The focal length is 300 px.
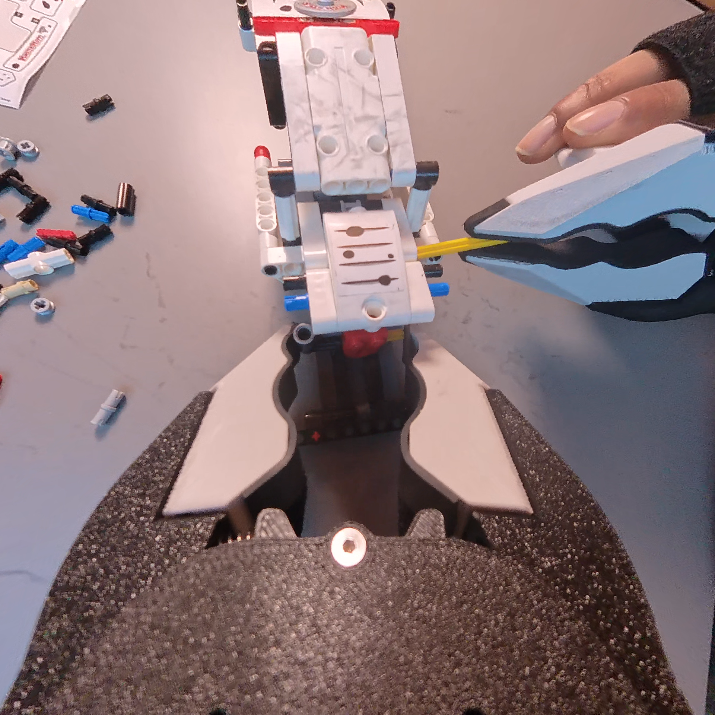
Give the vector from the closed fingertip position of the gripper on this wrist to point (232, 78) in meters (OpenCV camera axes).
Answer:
(-0.084, -0.175, 0.050)

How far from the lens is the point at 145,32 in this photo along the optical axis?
20.0 cm

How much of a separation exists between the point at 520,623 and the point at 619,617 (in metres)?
0.018

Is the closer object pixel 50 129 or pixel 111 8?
pixel 50 129

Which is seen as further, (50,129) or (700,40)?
(50,129)

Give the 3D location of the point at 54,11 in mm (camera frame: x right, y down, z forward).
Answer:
(-191, -218, 189)

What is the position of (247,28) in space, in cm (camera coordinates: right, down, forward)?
(-4.3, -12.7, 11.6)

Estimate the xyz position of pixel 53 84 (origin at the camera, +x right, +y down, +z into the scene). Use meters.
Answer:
(-0.180, -0.162, 0.177)

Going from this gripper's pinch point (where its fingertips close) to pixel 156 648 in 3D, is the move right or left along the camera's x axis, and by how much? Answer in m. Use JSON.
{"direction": "left", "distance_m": 0.028}

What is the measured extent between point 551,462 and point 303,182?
10.4 cm

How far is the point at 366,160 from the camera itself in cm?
9.5

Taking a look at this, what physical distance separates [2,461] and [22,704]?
136mm

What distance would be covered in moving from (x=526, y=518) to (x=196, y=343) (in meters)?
0.154

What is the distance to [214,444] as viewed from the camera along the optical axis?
0.075 m

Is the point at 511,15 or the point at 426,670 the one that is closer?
the point at 426,670

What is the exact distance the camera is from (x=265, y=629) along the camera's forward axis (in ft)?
0.141

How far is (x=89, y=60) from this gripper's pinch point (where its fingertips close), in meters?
0.241

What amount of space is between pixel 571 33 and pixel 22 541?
1.777 ft

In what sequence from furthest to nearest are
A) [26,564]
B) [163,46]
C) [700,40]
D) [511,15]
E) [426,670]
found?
[511,15]
[163,46]
[26,564]
[700,40]
[426,670]

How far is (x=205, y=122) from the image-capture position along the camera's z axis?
0.190 m

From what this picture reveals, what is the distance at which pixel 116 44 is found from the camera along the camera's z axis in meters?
0.193

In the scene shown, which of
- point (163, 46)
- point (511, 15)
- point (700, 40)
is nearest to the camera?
point (700, 40)

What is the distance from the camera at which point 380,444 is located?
0.510ft

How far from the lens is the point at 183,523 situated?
0.194 ft

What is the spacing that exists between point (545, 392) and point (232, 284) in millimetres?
192

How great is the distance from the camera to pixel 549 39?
11.02 inches

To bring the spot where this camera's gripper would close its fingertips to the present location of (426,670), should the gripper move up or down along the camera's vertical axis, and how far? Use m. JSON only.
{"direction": "down", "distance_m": 0.056}
